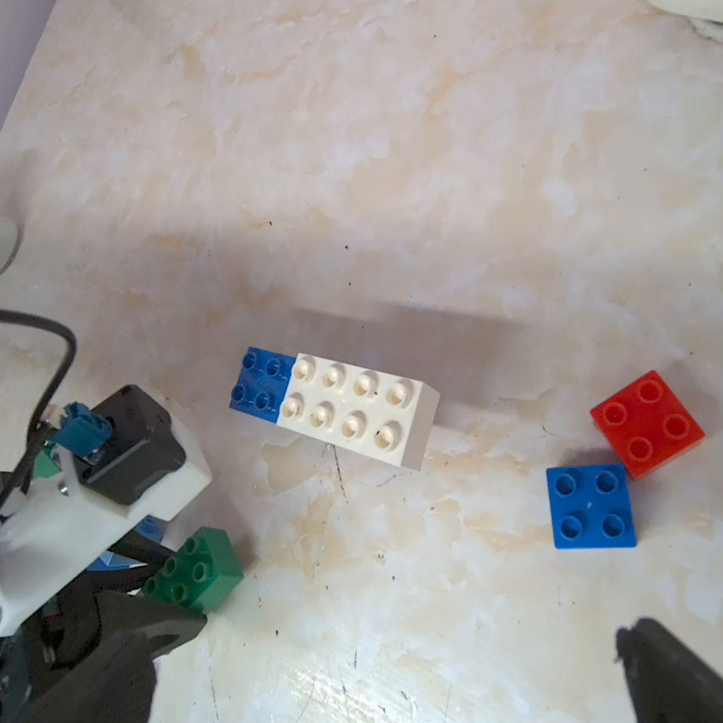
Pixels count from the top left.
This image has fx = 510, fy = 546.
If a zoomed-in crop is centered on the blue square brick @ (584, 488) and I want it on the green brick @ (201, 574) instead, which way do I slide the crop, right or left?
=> Left
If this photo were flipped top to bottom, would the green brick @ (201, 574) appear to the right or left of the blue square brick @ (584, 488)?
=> Left
